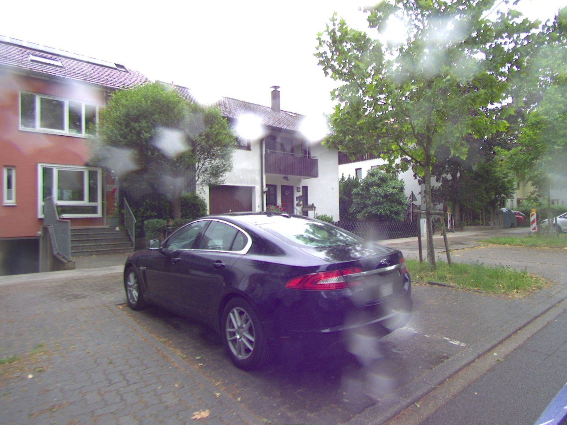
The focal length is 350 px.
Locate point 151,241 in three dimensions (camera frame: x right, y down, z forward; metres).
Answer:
(-1.76, 0.37, 4.78)

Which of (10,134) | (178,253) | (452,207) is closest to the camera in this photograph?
(178,253)

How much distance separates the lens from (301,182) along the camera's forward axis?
68.6 ft

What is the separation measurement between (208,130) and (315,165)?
29.3 feet

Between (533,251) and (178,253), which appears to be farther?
(533,251)

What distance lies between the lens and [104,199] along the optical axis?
605 inches

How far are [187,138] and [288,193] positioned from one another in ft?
31.2

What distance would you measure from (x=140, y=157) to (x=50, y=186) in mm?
5693

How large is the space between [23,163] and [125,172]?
4.97m

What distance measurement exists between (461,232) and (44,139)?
22.1 metres

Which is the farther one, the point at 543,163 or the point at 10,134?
the point at 543,163

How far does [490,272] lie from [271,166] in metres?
12.4

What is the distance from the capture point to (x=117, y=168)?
1100cm

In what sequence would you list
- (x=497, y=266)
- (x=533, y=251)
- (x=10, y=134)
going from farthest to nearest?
(x=10, y=134) > (x=533, y=251) > (x=497, y=266)

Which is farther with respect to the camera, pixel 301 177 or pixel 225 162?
pixel 301 177

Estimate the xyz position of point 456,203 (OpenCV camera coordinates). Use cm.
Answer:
(1216, -64, 2421)

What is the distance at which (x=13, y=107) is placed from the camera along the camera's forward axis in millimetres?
13668

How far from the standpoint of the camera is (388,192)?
19.0 m

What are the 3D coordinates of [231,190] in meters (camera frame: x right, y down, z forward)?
(-2.48, -1.03, 16.91)

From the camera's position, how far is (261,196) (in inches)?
692

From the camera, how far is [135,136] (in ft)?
34.4

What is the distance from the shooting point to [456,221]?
22.5 metres

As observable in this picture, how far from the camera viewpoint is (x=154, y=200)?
47.1ft
